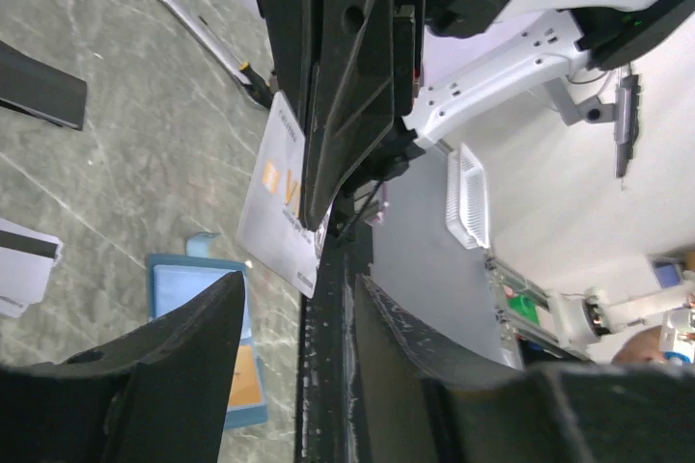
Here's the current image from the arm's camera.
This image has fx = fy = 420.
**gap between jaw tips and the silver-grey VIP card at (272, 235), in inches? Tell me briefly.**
From the fingertips, the distance to the silver-grey VIP card at (272, 235) comes to 0.8 inches.

